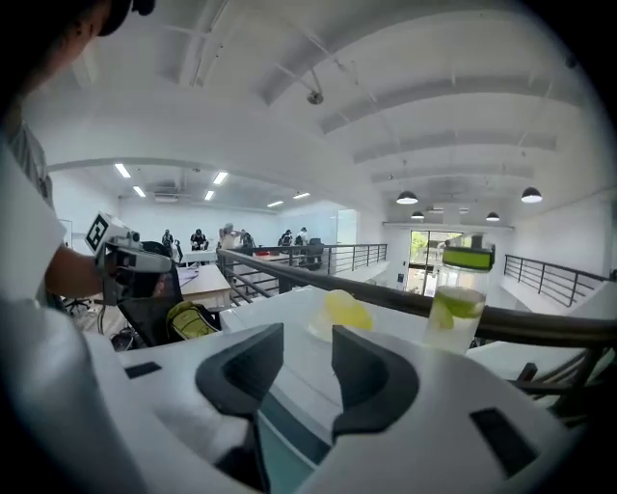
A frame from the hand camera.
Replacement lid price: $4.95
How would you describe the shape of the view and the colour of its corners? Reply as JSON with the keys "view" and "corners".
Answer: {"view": "wide fisheye", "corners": "black"}
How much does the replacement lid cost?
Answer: The replacement lid costs $4.95.
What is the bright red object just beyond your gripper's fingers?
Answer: The object just beyond my gripper's fingers is yellow, not red.
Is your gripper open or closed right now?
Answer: It is open.
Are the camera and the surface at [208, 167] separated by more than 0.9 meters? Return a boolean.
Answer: true
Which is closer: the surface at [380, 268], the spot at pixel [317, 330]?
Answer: From the camera's viewpoint, the closer of the surface at [380, 268] and the spot at pixel [317, 330] is the spot at pixel [317, 330].
